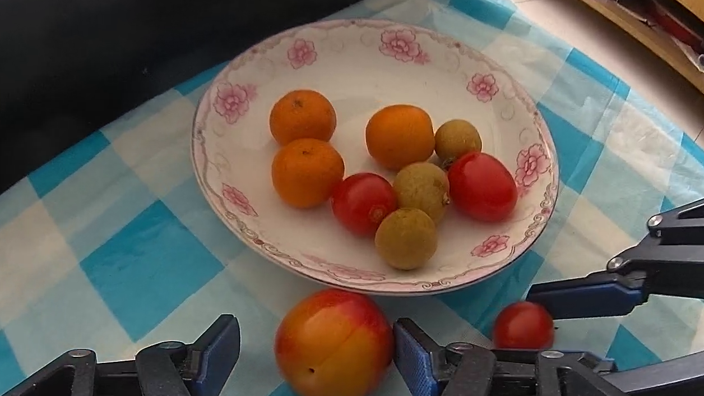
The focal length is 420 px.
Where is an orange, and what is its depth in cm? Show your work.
Location: (308, 168)
Opposite edges: (277, 192), (336, 151)
Apparent size = sqrt((336 - 277)^2 + (192 - 151)^2) = 72 px
Physical size ≈ 3.1 cm
Distance = focal length * physical size / apparent size = 420 * 3.1 / 72 = 18.1 cm
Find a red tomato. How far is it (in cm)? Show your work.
Location: (364, 198)
Opposite edges: (342, 224), (383, 177)
Apparent size = sqrt((383 - 342)^2 + (224 - 177)^2) = 62 px
Physical size ≈ 2.6 cm
Distance = focal length * physical size / apparent size = 420 * 2.6 / 62 = 17.6 cm
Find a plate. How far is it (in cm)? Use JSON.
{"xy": [367, 67], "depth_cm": 24.1}
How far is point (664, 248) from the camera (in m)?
0.11
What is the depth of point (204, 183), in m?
0.17
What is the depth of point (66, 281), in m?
0.18
